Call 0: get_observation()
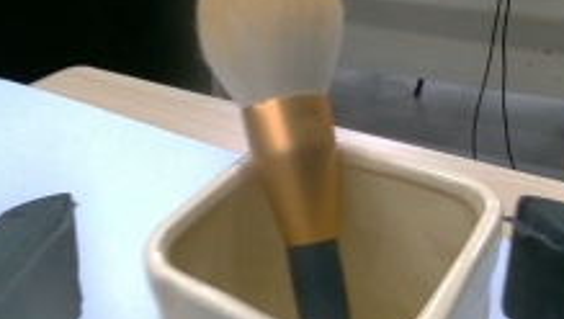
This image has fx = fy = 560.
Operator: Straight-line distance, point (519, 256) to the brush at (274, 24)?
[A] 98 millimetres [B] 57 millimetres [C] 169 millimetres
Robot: [A]
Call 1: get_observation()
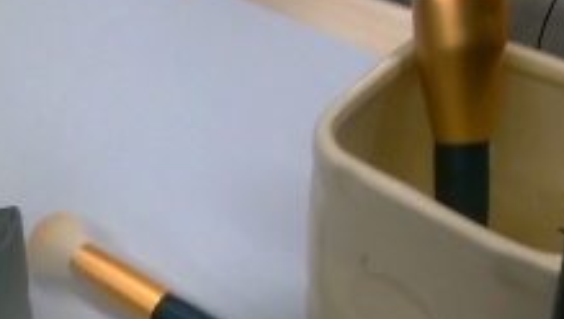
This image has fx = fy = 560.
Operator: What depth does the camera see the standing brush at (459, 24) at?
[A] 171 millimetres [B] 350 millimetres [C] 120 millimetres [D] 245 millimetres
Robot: [A]
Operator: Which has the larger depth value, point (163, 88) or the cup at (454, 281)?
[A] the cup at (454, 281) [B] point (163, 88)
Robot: [B]
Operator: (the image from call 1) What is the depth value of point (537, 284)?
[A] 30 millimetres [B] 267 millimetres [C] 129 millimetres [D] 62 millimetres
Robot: [C]
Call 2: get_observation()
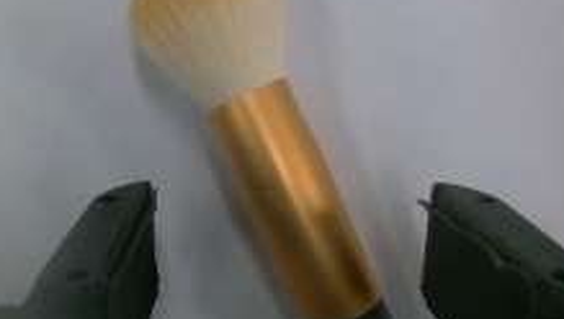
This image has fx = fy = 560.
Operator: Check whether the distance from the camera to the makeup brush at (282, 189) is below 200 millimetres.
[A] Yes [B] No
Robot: [A]
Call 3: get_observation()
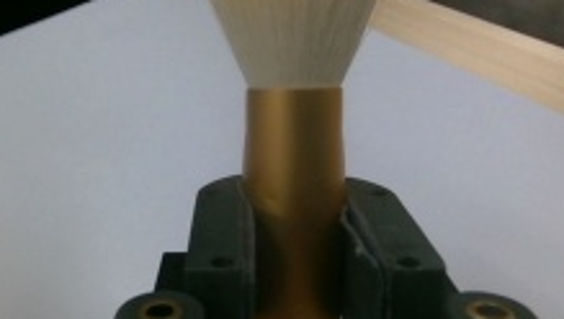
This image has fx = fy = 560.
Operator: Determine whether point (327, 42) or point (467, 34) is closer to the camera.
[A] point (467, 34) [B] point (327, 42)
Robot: [B]
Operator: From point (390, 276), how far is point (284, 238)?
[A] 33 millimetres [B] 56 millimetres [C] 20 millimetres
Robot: [C]
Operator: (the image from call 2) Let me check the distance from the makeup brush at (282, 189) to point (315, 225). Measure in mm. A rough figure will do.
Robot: 9 millimetres.
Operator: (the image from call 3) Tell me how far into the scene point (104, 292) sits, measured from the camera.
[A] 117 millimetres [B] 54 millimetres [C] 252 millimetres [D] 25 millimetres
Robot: [C]
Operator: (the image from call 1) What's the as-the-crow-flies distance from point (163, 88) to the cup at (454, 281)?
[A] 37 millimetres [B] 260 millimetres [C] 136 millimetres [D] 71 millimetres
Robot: [B]
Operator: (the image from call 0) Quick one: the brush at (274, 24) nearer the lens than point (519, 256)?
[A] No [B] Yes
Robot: [A]
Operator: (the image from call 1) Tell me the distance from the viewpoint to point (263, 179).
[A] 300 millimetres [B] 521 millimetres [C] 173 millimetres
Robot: [A]
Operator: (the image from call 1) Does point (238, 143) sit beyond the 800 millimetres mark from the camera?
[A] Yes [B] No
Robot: [B]
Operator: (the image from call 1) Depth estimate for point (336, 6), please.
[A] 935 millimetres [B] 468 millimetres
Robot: [B]
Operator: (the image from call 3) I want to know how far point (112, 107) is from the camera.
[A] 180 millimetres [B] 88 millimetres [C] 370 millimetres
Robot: [C]
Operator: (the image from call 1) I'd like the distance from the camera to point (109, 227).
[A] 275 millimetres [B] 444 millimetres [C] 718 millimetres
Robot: [A]
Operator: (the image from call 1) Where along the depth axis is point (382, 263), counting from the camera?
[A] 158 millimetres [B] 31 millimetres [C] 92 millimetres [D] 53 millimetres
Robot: [A]
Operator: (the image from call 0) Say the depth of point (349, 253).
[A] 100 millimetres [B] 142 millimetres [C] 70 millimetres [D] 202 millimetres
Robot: [D]
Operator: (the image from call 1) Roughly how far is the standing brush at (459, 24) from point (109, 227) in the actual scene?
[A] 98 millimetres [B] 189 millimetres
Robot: [B]
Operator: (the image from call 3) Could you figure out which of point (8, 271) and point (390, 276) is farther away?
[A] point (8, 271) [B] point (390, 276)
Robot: [A]
